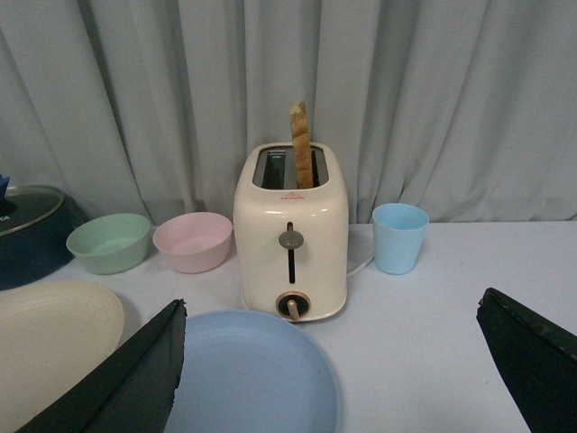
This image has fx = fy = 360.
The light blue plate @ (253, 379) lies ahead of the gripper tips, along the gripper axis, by 16.1 centimeters.
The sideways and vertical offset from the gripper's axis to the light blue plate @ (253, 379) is 4.5 centimeters to the left and 25.5 centimeters down.
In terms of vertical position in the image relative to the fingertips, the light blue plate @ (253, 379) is further down.
